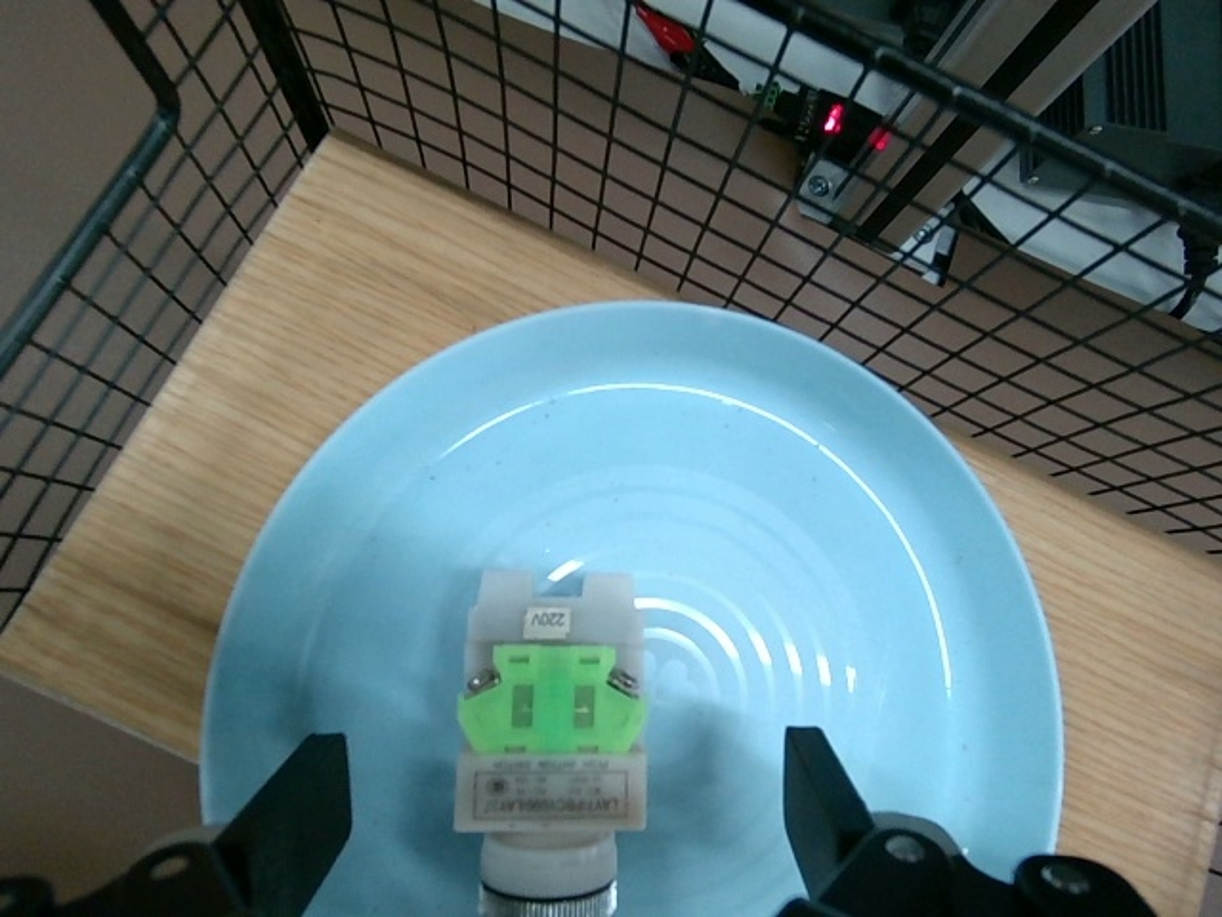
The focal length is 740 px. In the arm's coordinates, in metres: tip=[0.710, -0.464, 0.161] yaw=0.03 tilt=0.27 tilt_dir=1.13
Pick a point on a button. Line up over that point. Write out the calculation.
Button: pixel (550, 719)
Going straight down, the gripper lands at: (570, 746)
Offset right in the image: about -0.005 m
Offset up in the image: about 0.009 m
Image right, in the arm's axes = (cos(yaw), sin(yaw)) = (cos(0.03), sin(0.03)) = (1.000, 0.030)
Image up, in the arm's axes = (-sin(yaw), cos(yaw)) = (-0.030, 1.000)
Move = offset right * image right + offset up * image up = -0.005 * (1.000, 0.030) + 0.009 * (-0.030, 1.000) = (-0.005, 0.009) m
Goal = tip + move = (0.710, -0.464) + (-0.005, 0.009) = (0.705, -0.455) m
Distance to move = sqrt((-0.005)^2 + 0.009^2) = 0.010 m
Lined up already (within 0.02 m)? 0.010 < 0.02, so yes
